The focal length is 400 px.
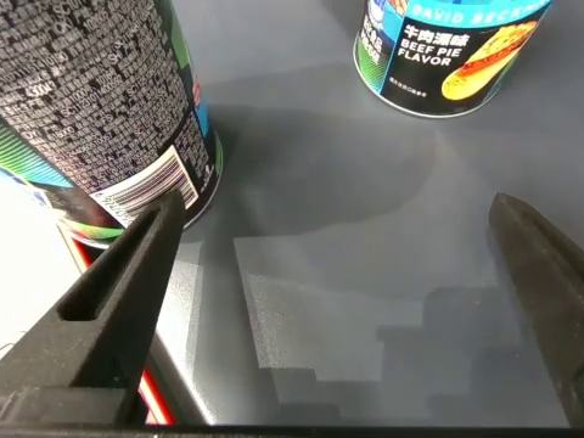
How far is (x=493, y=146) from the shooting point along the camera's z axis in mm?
161

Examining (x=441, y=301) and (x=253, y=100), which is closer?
(x=441, y=301)

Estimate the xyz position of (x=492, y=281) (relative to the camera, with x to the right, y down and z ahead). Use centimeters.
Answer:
(7.2, 2.2, 13.9)

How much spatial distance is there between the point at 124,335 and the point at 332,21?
0.537 ft

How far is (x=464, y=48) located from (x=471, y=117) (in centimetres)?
4.2

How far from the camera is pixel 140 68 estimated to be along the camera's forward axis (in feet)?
0.30

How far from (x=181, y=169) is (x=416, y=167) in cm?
8.9

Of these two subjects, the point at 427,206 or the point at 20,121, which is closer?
the point at 20,121

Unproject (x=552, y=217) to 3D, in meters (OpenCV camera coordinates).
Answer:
(0.101, -0.001, 0.150)

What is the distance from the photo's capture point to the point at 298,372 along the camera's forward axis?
0.415 ft

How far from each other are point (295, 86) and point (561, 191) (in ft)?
0.38

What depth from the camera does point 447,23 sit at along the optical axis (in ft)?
0.41

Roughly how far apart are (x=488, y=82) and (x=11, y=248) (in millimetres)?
196

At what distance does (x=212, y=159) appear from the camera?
145 mm

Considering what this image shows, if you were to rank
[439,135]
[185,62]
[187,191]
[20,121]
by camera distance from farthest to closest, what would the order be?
[439,135] → [187,191] → [185,62] → [20,121]

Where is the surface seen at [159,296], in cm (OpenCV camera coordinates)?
(-3.5, 2.0, 10.5)

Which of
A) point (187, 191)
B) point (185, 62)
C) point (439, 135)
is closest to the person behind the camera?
point (185, 62)

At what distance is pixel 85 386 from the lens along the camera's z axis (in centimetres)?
6.7

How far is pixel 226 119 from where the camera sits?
164 mm

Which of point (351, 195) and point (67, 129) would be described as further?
point (351, 195)

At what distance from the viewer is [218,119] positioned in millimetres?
164

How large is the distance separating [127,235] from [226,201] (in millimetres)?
53

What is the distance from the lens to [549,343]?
3.56 inches
